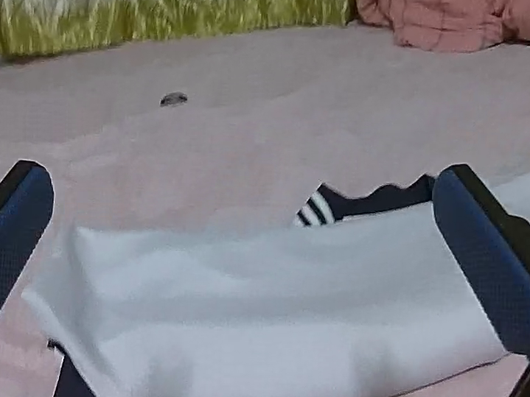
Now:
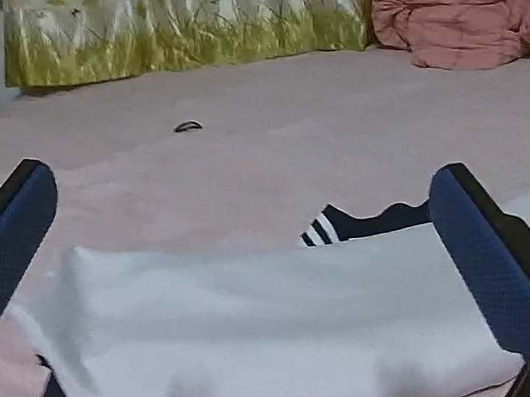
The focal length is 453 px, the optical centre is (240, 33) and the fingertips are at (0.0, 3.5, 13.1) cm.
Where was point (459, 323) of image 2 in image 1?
[453, 303]
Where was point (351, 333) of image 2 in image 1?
[350, 313]
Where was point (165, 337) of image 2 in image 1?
[174, 318]
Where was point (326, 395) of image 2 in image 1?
[330, 373]
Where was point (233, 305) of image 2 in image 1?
[237, 285]
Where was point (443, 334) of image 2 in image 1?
[438, 314]
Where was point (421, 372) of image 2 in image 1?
[418, 351]
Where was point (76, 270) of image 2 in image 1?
[81, 252]
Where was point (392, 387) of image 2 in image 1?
[392, 365]
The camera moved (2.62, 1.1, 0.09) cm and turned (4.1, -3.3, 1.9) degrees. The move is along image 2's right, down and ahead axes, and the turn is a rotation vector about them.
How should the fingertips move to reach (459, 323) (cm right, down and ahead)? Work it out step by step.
Same point in image 1: (453, 303)
Lens distortion: too large to triangulate
Depth by eye ≈ 22.3 cm
Right of the camera ≈ 14.1 cm
Down from the camera ≈ 18.8 cm
From the fingertips = (right, down, depth) − fingertips = (14.1, 18.8, 22.3) − (0.0, 3.5, 13.1) = (14.1, 15.3, 9.2) cm
If I closed now, would that point be between the fingertips? no
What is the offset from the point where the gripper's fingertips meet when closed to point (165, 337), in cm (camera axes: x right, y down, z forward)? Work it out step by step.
Same point in image 1: (174, 318)
Lens distortion: too large to triangulate
Depth by eye ≈ 24.8 cm
Right of the camera ≈ -5.0 cm
Down from the camera ≈ 20.2 cm
From the fingertips = (right, down, depth) − fingertips = (-5.0, 20.2, 24.8) − (0.0, 3.5, 13.1) = (-5.0, 16.7, 11.7) cm
If I closed now, would that point be between the fingertips? no
